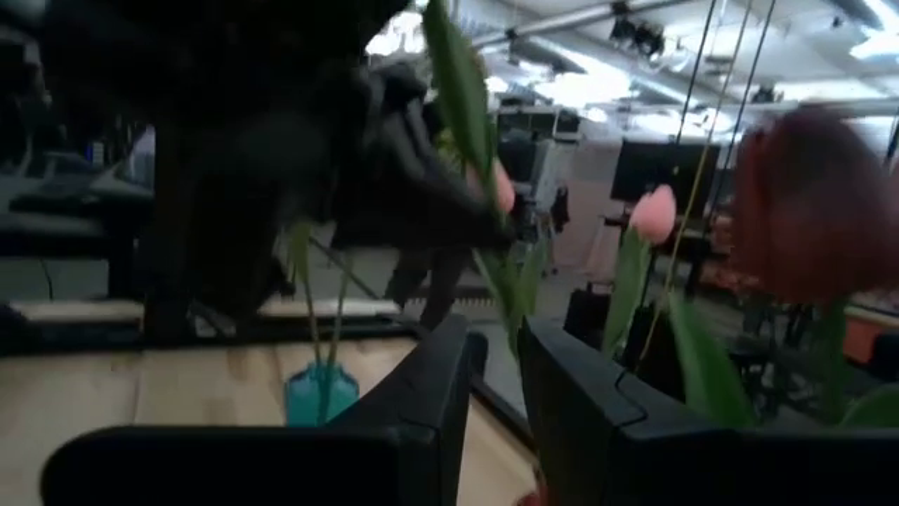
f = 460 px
**Of the broad green leaf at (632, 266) or the blue vase, which would a left-moving sweep hit last?**
the blue vase

**Counting everything to the gripper's left as seen by the camera, is the blue vase one of the things counted?**
yes

**Suppose the planner flips the frame vertically. Which side, right or left, holds the broad green leaf?**
right

